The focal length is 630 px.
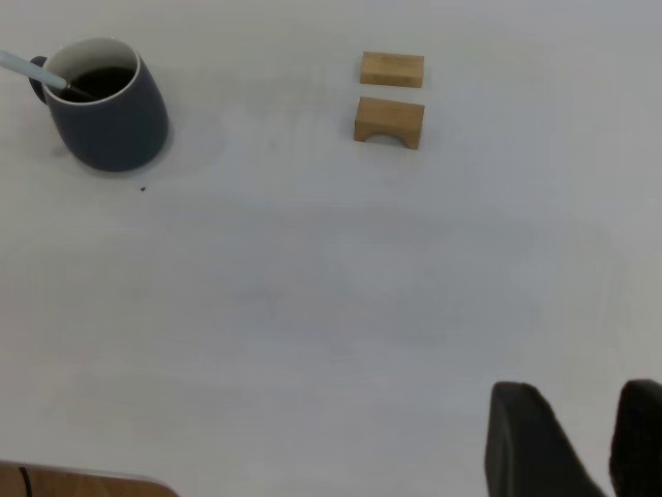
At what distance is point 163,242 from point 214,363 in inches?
4.76

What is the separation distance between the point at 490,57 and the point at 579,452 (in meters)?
0.40

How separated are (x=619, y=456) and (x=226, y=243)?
44.0 cm

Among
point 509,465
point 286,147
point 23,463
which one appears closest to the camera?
point 509,465

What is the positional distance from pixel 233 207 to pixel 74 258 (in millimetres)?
139

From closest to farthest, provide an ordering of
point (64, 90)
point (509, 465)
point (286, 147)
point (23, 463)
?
point (509, 465)
point (23, 463)
point (64, 90)
point (286, 147)

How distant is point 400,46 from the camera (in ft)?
2.16

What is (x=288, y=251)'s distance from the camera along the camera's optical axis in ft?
1.76

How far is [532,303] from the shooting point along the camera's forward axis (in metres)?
0.52

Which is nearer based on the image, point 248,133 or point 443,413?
point 443,413

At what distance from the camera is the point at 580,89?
63.1 centimetres

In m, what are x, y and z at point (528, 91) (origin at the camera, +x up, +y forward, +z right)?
(0.161, 0.629, 0.200)

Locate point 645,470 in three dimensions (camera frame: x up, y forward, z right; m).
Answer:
(-0.040, 0.117, 0.059)

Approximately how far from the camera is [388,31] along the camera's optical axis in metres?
0.67

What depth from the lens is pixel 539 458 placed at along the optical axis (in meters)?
0.09

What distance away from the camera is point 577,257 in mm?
537

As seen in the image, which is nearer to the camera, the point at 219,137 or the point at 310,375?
the point at 310,375

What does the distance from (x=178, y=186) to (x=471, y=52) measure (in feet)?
1.08

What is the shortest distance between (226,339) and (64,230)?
0.582 ft

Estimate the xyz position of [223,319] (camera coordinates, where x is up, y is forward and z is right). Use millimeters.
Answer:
(-52, 507, -82)

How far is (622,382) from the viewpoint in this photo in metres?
0.48

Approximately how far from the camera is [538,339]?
500mm

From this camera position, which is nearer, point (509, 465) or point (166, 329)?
point (509, 465)
